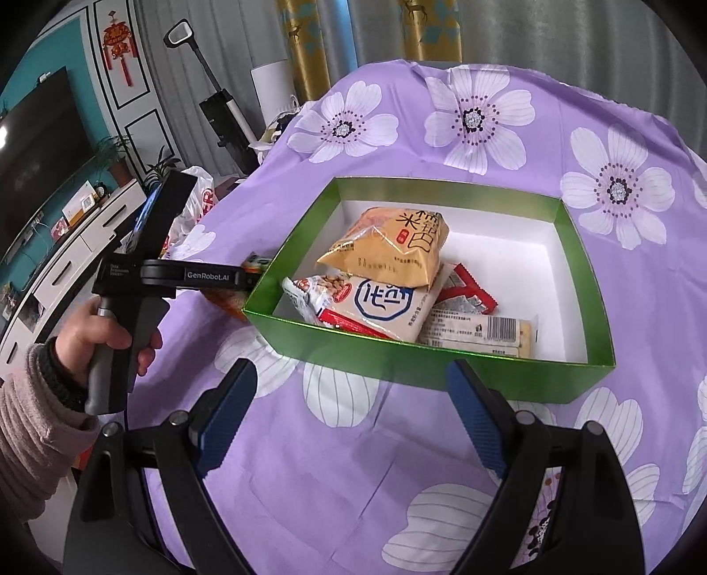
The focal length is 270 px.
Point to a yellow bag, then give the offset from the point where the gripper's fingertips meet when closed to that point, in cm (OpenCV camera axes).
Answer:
(389, 247), offset (2.1, -6.4, 4.8)

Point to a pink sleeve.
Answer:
[35,424]

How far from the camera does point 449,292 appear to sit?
0.753ft

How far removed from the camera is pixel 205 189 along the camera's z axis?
0.672 m

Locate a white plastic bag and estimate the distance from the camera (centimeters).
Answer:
(199,199), 67.0 centimeters

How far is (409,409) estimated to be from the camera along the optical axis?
190mm

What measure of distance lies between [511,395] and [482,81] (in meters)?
0.507

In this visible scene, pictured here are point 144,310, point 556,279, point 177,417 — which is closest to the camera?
point 177,417

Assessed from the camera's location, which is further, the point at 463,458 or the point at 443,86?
the point at 443,86

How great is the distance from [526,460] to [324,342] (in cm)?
14.7

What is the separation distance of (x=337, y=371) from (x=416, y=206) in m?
0.202

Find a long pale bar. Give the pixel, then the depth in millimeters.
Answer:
(481, 332), 191 millimeters

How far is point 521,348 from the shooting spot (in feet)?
0.579

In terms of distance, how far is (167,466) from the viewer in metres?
0.046

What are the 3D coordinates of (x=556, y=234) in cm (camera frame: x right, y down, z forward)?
(22.3, -6.0, 23.6)

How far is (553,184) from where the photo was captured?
1.154 feet

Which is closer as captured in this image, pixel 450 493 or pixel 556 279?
pixel 450 493

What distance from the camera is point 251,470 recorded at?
0.167 meters

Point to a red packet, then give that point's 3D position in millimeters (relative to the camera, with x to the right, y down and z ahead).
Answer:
[468, 296], at (103, 7, 233)

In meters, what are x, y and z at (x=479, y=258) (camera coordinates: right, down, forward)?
(0.137, -0.033, 0.277)

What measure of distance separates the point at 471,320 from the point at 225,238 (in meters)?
0.353

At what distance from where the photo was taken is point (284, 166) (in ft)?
1.618
